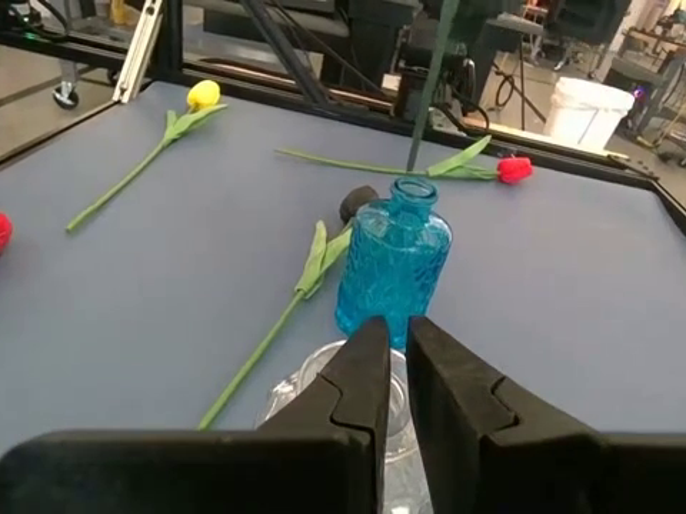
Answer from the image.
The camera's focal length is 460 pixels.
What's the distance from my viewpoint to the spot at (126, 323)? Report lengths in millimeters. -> Approx. 294mm
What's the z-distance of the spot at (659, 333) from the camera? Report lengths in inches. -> Approx. 15.4in
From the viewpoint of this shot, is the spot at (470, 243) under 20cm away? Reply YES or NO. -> NO
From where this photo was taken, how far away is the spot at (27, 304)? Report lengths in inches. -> Approx. 11.4in
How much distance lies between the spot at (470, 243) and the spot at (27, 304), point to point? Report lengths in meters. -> Approx. 0.365m
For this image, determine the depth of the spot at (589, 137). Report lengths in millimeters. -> Approx. 2919mm
